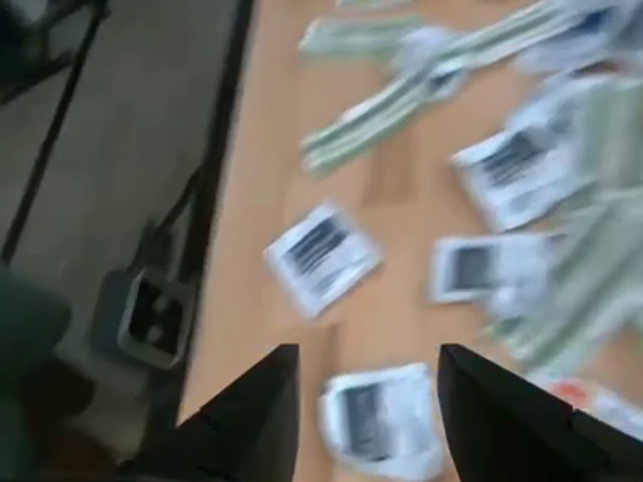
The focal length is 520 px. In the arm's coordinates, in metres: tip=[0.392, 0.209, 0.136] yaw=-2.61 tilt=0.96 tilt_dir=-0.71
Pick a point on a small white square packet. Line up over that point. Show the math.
Small white square packet: pixel (377, 418)
Going straight down, the gripper lands at: (488, 466)
Gap right in the picture ≈ -0.047 m
Gap up in the picture ≈ 0.024 m
Picture right, in the arm's axes = (cos(yaw), sin(yaw)) = (cos(-2.61), sin(-2.61)) = (-0.862, -0.507)
Picture up, in the arm's axes = (-sin(yaw), cos(yaw)) = (0.507, -0.862)
Move = gap right × picture right + gap up × picture up = -0.047 × (-0.862, -0.507) + 0.024 × (0.507, -0.862) = (0.053, 0.003) m
Goal = tip + move = (0.392, 0.209) + (0.053, 0.003) = (0.445, 0.212) m
Distance to move = √(0.053² + 0.003²) = 0.053 m
Lined up to begin with (within 0.02 m)? 0.053 ≥ 0.02, so no
